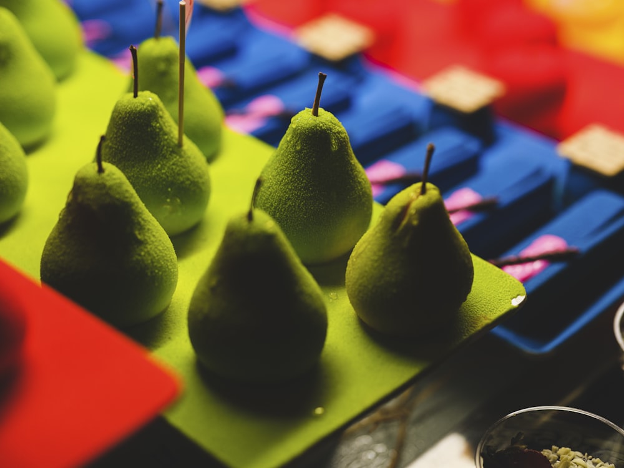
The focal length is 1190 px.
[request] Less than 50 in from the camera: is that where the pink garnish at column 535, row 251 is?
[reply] yes
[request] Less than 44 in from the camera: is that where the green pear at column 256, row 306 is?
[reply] yes
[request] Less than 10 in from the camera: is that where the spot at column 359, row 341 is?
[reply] no
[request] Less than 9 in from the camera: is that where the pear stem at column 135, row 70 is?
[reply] no
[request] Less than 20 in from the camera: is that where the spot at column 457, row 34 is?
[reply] no
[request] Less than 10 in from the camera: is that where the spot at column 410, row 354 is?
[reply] no
